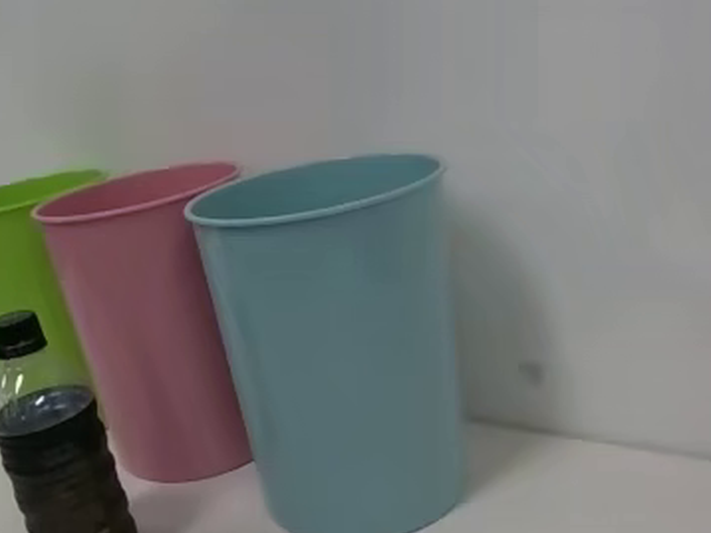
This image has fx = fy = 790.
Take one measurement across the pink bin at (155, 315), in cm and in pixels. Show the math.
Physical size ~ 26.2 cm
Opposite edges: (137, 173), (149, 481)
Apparent size = sqrt((149 - 137)**2 + (481 - 173)**2) = 308 px
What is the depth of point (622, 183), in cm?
48.5
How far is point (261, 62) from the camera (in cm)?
59.7
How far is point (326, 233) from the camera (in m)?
0.42
